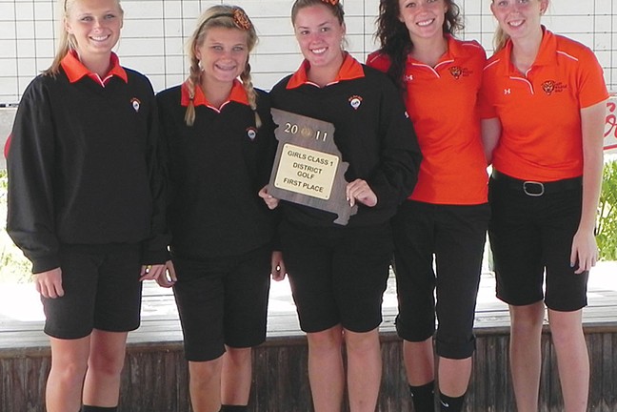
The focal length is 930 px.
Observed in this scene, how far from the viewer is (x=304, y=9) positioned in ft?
9.78

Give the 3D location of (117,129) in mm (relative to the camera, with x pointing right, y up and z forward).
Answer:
(-586, 235, 2852)

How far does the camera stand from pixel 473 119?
10.2 ft

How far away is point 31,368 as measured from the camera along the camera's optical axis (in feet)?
11.3

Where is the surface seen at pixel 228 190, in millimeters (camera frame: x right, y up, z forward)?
(-260, 51, 3005)

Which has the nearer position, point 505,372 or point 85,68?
point 85,68

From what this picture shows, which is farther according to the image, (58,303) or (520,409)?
(520,409)

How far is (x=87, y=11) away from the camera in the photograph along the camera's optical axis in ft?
9.14

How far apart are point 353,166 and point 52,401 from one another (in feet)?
3.97

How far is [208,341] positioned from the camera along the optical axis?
3062mm

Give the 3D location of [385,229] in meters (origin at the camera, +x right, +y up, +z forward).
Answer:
(0.25, -0.08, 3.09)

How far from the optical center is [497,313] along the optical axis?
3920mm

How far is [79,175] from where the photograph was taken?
9.20ft

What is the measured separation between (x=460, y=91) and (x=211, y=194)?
885 mm

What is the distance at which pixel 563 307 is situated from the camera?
3.15 m

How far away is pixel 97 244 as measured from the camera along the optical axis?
2864 millimetres

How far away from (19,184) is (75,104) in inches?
11.5

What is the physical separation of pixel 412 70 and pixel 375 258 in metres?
0.64

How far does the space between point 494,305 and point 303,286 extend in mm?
1290

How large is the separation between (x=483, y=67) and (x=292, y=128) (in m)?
0.69
